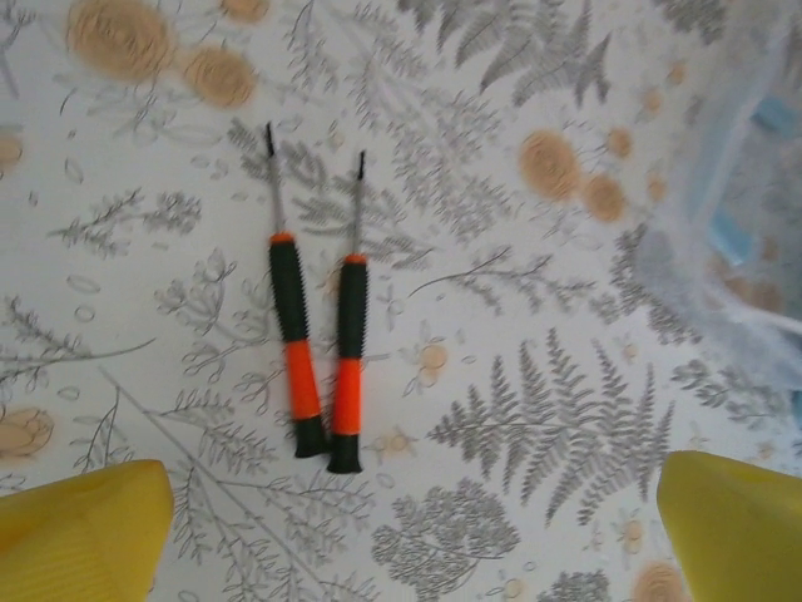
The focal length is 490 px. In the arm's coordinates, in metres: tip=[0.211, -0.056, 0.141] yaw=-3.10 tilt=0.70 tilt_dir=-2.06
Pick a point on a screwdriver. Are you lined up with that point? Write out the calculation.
Screwdriver: at (285, 264)
Spot straight below the gripper: (303, 422)
Gap right in the picture ≈ -0.008 m
Gap up in the picture ≈ 0.066 m
Picture right, in the arm's axes = (cos(yaw), sin(yaw)) = (cos(-3.10), sin(-3.10)) = (-0.999, -0.042)
Picture up, in the arm's axes = (-sin(yaw), cos(yaw)) = (0.042, -0.999)
Move = gap right × picture right + gap up × picture up = -0.008 × (-0.999, -0.042) + 0.066 × (0.042, -0.999) = (0.011, -0.066) m
Goal = tip + move = (0.211, -0.056) + (0.011, -0.066) = (0.222, -0.122) m
Distance to move = √(0.011² + (-0.066)²) = 0.067 m
Lined up (within 0.02 m)? 0.067 ≥ 0.02, so no
